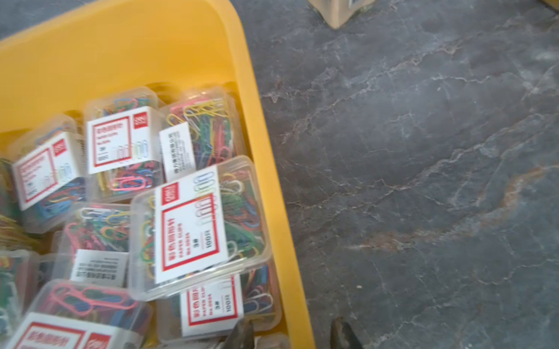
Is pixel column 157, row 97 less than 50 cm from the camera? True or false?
true
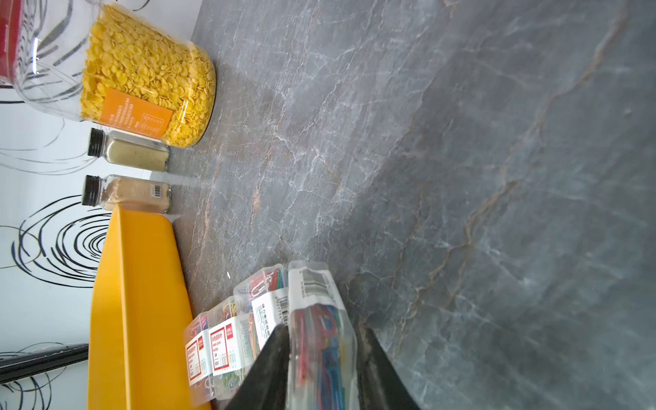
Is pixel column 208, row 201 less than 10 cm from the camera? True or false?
false
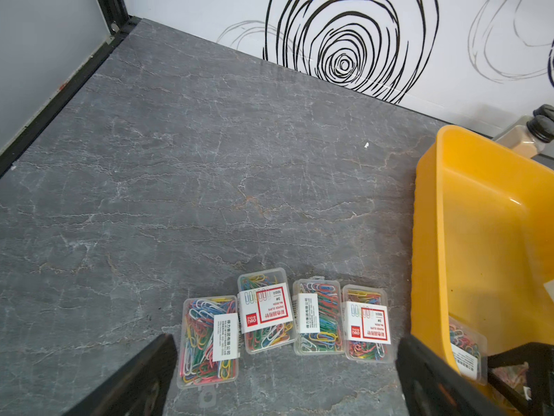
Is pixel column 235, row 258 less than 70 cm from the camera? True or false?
true
